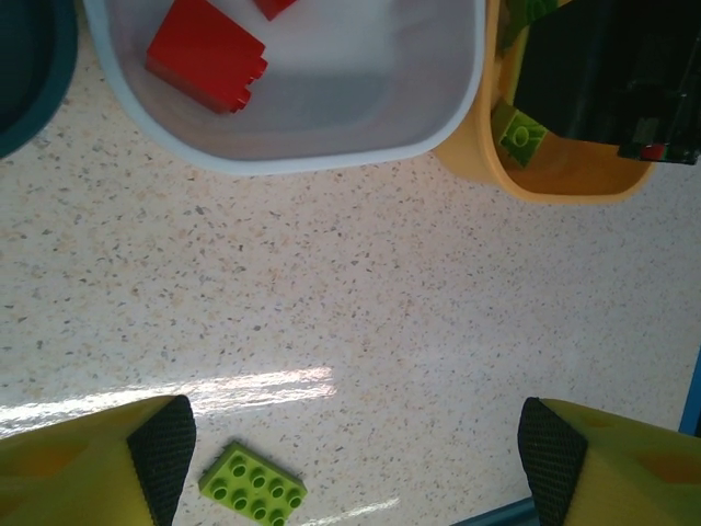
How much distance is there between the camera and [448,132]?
20.0 cm

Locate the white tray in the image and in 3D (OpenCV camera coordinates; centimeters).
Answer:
(329, 153), at (-0.9, -4.6, 17.9)

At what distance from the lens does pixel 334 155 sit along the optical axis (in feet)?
0.58

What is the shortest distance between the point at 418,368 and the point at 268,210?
16.0cm

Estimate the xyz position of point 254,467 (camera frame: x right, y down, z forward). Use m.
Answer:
(-0.057, 0.123, 0.254)

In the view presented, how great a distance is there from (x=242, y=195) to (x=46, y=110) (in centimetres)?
10.4

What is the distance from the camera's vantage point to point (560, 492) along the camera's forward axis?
3.01 inches

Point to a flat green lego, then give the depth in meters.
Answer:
(252, 486), 0.254 meters

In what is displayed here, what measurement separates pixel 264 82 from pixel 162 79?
1.98 inches

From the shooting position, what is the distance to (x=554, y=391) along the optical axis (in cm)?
39.1

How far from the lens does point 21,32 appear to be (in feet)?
0.56

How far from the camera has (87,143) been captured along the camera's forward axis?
191 millimetres

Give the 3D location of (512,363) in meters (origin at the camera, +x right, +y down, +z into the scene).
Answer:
(0.135, 0.084, 0.356)

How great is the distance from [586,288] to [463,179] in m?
0.18

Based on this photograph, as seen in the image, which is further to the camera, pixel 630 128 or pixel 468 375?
pixel 468 375

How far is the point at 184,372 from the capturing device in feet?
0.76

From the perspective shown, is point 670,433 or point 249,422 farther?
point 249,422

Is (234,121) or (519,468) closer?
(234,121)

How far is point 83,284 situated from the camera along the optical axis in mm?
202
